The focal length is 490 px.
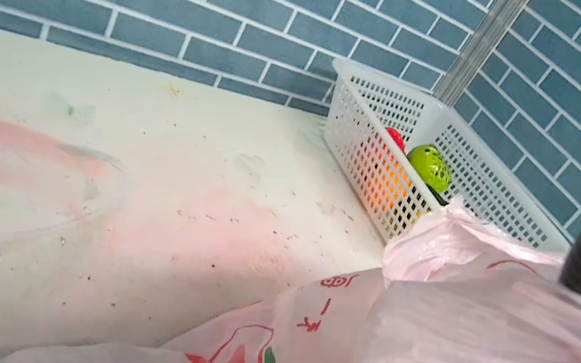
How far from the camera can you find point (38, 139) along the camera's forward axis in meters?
0.45

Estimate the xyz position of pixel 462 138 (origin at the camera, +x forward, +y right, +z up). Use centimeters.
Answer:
(77.6, 28.4, 6.3)

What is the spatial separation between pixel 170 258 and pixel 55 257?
0.08 meters

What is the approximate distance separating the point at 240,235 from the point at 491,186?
42.8 centimetres

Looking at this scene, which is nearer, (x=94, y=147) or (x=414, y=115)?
(x=94, y=147)

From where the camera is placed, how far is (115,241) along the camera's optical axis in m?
0.41

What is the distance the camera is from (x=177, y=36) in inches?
25.86

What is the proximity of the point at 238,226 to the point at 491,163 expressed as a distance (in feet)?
1.43

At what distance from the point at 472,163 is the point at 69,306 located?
0.60 meters

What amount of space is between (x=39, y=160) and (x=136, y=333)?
0.556 feet

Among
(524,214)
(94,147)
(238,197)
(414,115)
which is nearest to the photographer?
(94,147)

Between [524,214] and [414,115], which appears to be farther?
[414,115]

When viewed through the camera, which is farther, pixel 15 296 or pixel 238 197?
pixel 238 197

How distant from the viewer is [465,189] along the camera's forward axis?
75.3 centimetres

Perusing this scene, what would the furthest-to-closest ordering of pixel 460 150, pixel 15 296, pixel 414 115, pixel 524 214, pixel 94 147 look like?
1. pixel 414 115
2. pixel 460 150
3. pixel 524 214
4. pixel 94 147
5. pixel 15 296

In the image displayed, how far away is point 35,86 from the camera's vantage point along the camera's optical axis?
50.8 centimetres

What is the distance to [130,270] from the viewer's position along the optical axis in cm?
39.5

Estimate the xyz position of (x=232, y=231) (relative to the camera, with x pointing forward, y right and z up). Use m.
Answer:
(0.482, -0.052, -0.046)

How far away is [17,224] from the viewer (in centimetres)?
37.9

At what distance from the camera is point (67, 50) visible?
1.910 feet

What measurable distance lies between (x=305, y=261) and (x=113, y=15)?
1.181 feet

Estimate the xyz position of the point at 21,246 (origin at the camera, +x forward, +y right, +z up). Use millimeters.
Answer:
(367, -182, -42)

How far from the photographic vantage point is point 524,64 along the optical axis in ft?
2.61
